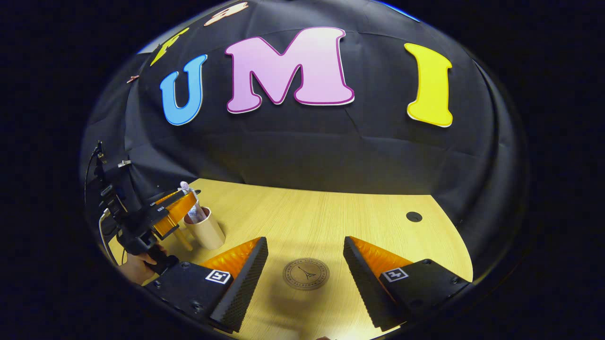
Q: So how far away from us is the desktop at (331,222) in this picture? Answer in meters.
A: 0.381
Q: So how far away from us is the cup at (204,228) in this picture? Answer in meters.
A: 0.251
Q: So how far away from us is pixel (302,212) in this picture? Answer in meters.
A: 0.430
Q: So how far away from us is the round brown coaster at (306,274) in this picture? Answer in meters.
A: 0.230
